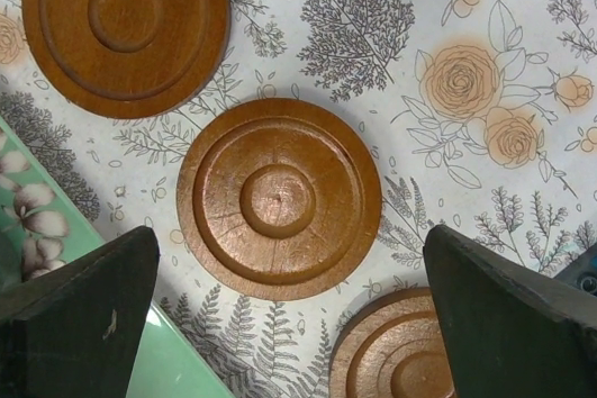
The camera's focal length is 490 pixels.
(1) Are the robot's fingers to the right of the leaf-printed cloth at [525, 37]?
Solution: No.
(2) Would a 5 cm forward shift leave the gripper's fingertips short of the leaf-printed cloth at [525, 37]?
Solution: Yes.
